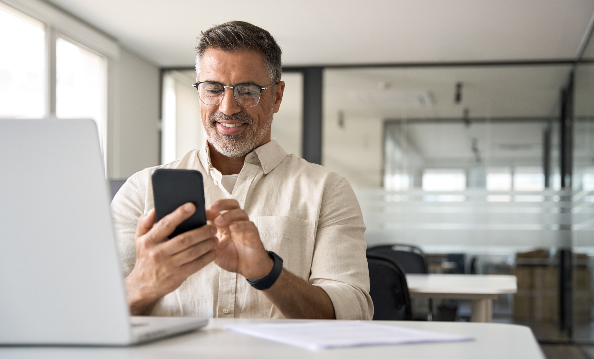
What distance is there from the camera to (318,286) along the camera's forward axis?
121 centimetres

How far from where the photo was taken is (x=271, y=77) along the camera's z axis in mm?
1572

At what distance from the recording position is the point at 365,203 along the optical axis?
5.51m

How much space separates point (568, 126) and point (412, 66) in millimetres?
1565

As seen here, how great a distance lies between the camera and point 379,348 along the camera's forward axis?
2.26ft

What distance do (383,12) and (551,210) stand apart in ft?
8.44

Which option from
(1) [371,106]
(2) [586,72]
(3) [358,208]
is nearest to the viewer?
(3) [358,208]

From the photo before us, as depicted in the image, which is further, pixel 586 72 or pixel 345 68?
pixel 345 68

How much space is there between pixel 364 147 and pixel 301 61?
1062mm

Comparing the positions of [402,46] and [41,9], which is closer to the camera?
[41,9]

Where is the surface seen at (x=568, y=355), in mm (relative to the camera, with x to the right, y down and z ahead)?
(2232, 1445, 4551)

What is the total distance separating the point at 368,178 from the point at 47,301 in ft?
16.2

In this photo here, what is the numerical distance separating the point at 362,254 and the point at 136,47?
437 cm

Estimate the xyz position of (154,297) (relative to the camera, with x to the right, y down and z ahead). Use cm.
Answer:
(-27, 22, 104)

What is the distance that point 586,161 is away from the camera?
4215mm

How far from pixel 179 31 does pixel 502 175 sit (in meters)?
3.24

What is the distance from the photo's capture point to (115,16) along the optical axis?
4.30 meters

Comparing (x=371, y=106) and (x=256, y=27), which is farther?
(x=371, y=106)

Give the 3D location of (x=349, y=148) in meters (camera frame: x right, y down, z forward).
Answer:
(0.52, -0.31, 5.53)

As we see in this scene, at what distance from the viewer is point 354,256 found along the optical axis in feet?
4.30

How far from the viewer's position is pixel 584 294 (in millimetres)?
4270

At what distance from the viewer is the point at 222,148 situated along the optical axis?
1.52m

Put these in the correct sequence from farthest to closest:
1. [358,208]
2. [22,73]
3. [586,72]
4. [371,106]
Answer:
[371,106] → [586,72] → [22,73] → [358,208]
